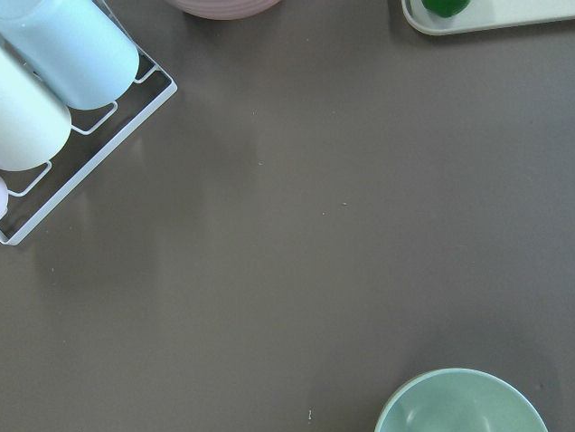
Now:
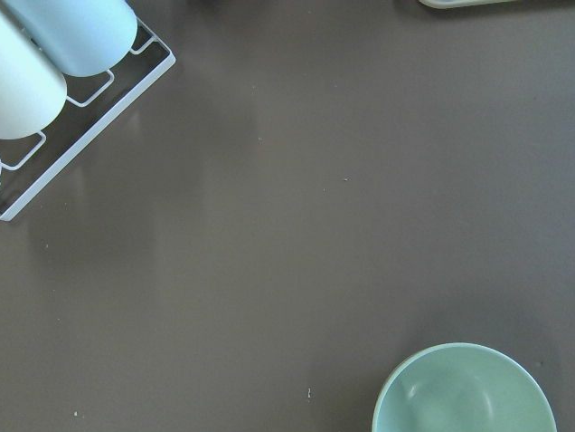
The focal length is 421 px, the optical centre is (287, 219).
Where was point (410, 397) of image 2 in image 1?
[409, 420]
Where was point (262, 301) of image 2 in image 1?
[262, 324]
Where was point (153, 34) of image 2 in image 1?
[155, 63]
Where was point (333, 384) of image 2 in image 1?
[333, 407]
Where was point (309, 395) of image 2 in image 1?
[309, 418]
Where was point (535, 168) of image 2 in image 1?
[532, 191]
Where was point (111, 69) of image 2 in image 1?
[116, 100]
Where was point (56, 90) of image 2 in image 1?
[61, 121]
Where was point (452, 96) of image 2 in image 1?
[448, 120]
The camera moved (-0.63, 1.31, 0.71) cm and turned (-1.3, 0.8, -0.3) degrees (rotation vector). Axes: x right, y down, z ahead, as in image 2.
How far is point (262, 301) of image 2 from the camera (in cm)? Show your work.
In image 1: (262, 324)
Lens distortion: small
Corrected for the turn = (262, 324) rotated by (1.3, -0.8, 0.3) degrees = (256, 314)
Shift in y = 314 - 301 = 13 px
Pixels from centre = 314 - 219 = 95 px
Depth = (focal length · move down - pixels from centre · move ahead) / shift = (421 · 1.31 - 95 · 0.71) / 13 = (551.51 - 67.45) / 13 = 484.06 / 13 = 37.2 cm
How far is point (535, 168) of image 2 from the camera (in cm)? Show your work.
In image 1: (532, 191)
Lens distortion: small
Corrected for the turn = (532, 191) rotated by (1.3, -0.8, 0.3) degrees = (525, 183)
Shift in y = 183 - 168 = 15 px
Pixels from centre = 183 - 219 = -36 px
Depth = (focal length · move down - pixels from centre · move ahead) / shift = (421 · 1.31 - (-36) · 0.71) / 15 = (551.51 - (-25.56)) / 15 = 577.07 / 15 = 38.5 cm
